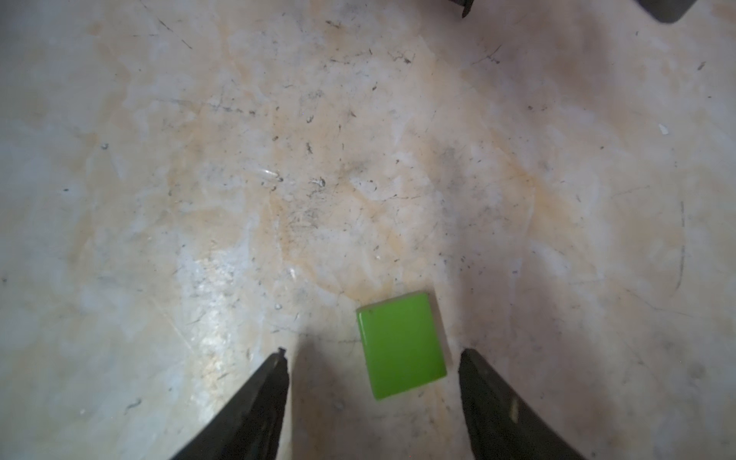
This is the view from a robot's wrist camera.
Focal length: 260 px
farther one between the green block seen at x=401, y=344 and the point at x=265, y=22 ... the point at x=265, y=22
the point at x=567, y=82 camera depth ... 15.1 cm
nearer of the point at x=300, y=145 and the point at x=220, y=357 ... the point at x=220, y=357
depth of the point at x=97, y=295 ... 10.6 cm
camera range to the point at x=653, y=178 ... 14.4 cm
the point at x=414, y=24 depth from viewpoint ... 14.8 cm
the green block seen at x=401, y=344 → the point at x=97, y=295 length ... 12.6 cm
